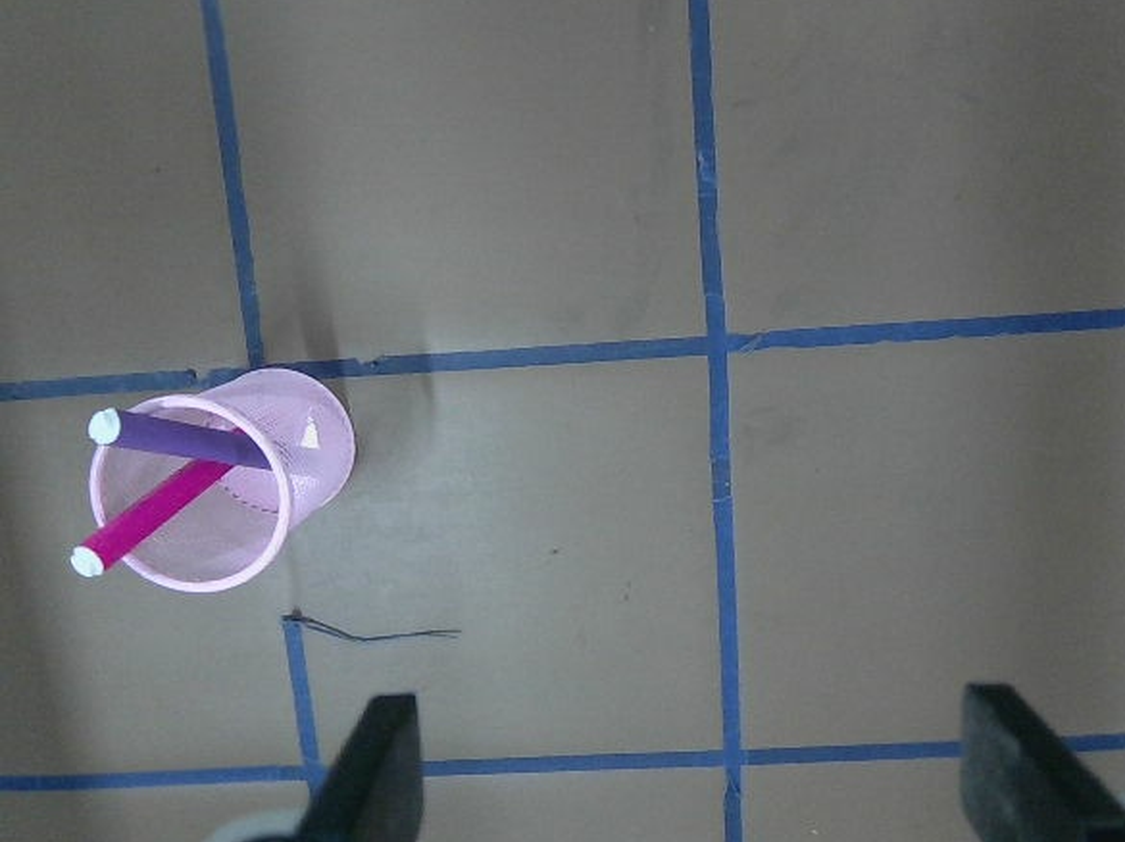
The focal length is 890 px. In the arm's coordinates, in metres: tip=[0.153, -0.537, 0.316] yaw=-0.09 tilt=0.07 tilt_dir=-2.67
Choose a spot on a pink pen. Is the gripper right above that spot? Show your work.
Pink pen: pixel (199, 475)
Where the gripper would land: (676, 419)
Error right in the picture ~ -0.225 m
Error up in the picture ~ -0.011 m
Picture right, in the arm's axes = (cos(yaw), sin(yaw)) = (cos(-0.09), sin(-0.09)) = (0.996, -0.090)
Picture up, in the arm's axes = (-sin(yaw), cos(yaw)) = (0.090, 0.996)
Move = error right * picture right + error up * picture up = -0.225 * (0.996, -0.090) + (-0.011) * (0.090, 0.996) = (-0.225, 0.009) m
Goal = tip + move = (0.153, -0.537) + (-0.225, 0.009) = (-0.072, -0.528) m
Distance to move = sqrt((-0.225)**2 + 0.009**2) = 0.225 m
Lined up (within 0.02 m)? 0.225 >= 0.02, so no
